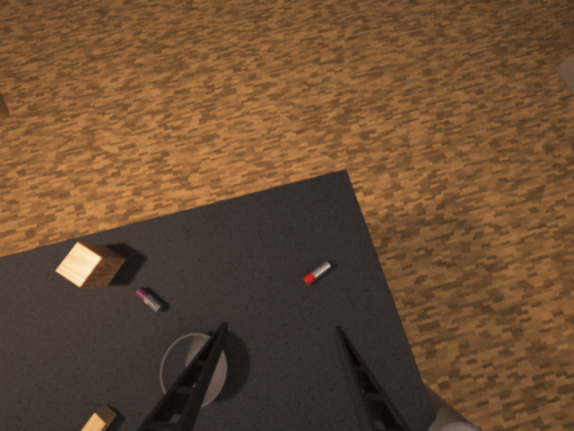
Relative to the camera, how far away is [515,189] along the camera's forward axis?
1.075m

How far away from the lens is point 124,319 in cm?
37.3

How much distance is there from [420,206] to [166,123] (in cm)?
139.2

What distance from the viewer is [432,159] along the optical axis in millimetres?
1122

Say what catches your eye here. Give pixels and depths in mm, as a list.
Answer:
- bowl [182,358]: 351 mm
- battery [317,272]: 371 mm
- block [91,265]: 343 mm

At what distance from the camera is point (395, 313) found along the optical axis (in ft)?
1.204

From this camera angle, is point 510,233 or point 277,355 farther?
point 510,233

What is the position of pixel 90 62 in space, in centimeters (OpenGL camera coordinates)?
(-117.9, 91.6, -131.4)

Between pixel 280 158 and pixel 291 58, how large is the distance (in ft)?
2.127

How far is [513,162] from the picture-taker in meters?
1.111

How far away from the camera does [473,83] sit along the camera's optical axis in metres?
1.228

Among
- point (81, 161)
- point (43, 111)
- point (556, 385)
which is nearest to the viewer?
point (556, 385)

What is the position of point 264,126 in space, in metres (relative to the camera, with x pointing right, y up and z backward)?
(-0.124, 0.483, -1.187)

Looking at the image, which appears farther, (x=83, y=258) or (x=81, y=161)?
(x=81, y=161)

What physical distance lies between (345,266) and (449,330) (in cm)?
89.5

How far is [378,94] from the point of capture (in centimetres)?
122.2

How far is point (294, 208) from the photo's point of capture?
16.29 inches

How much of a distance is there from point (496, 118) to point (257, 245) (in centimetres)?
151.4
